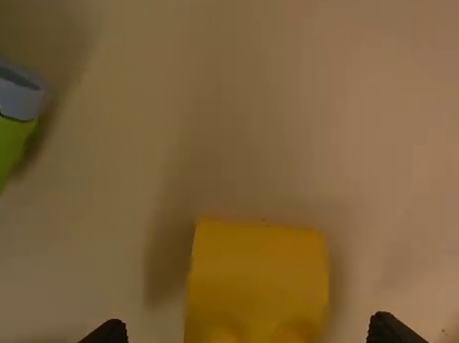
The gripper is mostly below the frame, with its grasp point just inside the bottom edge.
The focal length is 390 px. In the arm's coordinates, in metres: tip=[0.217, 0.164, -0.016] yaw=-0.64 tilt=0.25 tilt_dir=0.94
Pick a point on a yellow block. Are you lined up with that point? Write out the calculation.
Yellow block: pixel (260, 277)
Where the gripper would land: (248, 337)
Gap right in the image ≈ 0.003 m
Gap up in the image ≈ 0.018 m
Image right, in the arm's axes = (cos(yaw), sin(yaw)) = (cos(-0.64), sin(-0.64)) = (0.802, -0.597)
Image up, in the arm's axes = (-sin(yaw), cos(yaw)) = (0.597, 0.802)
Move = gap right × image right + gap up × image up = 0.003 × (0.802, -0.597) + 0.018 × (0.597, 0.802) = (0.013, 0.013) m
New position = tip + move = (0.217, 0.164) + (0.013, 0.013) = (0.230, 0.177) m
Length of the move = √(0.013² + 0.013²) = 0.018 m
Lined up (within 0.02 m)? 0.018 < 0.02, so yes
